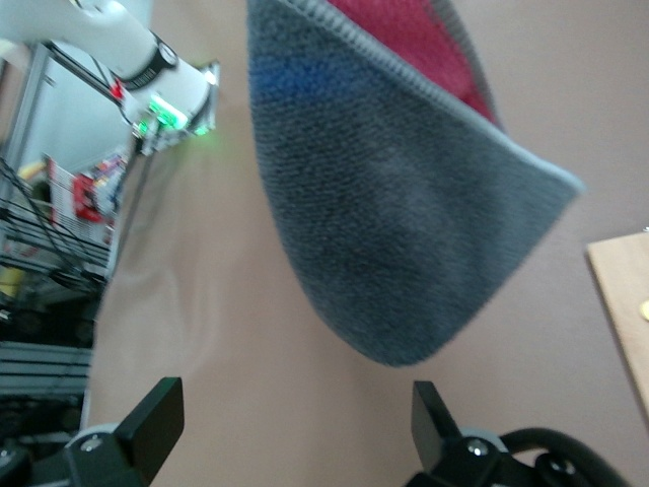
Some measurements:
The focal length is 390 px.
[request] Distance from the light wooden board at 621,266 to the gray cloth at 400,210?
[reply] They're about 42.9 centimeters apart.
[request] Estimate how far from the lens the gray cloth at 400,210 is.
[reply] 14.4 centimeters from the camera.
